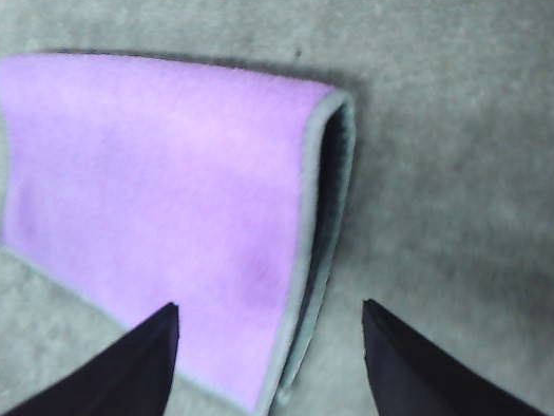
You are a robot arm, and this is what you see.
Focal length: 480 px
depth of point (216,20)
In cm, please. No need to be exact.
20 centimetres
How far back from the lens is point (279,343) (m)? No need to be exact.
0.17 metres
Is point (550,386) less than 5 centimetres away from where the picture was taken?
No
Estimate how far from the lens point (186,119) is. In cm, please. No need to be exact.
19 centimetres
